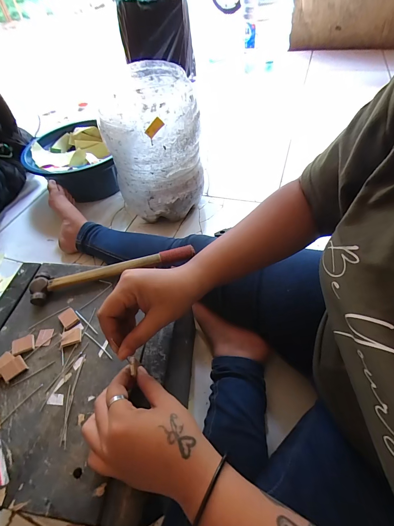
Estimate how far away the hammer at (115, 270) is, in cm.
38.7
